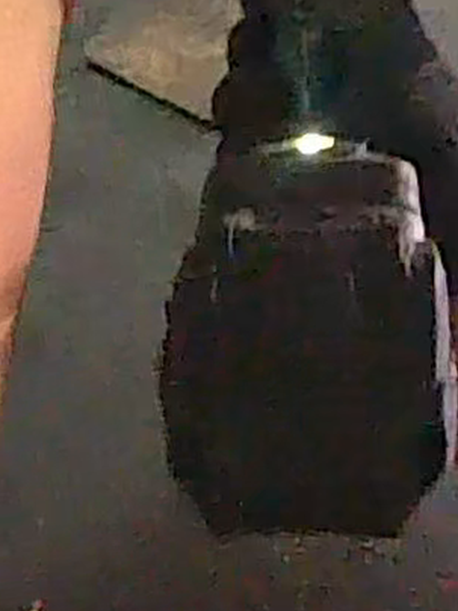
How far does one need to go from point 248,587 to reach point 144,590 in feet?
0.31

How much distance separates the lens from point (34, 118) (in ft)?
0.91

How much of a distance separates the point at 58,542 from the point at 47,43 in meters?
0.64

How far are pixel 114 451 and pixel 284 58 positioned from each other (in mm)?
551

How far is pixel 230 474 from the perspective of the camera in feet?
2.84

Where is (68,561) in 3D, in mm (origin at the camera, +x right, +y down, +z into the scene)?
(-143, 228, 840)

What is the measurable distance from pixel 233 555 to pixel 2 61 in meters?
0.66

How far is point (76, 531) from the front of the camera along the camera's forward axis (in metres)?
0.85

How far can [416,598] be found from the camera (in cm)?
84.2

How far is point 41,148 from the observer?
286 mm

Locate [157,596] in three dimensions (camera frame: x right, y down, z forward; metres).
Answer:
(-0.063, 0.259, 0.840)

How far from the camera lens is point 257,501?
86.7 cm

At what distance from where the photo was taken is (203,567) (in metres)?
0.85

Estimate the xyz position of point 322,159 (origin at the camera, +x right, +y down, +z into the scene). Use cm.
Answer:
(2.9, -4.5, 31.6)

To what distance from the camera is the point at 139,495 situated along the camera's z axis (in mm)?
858

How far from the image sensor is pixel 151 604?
83.8 cm
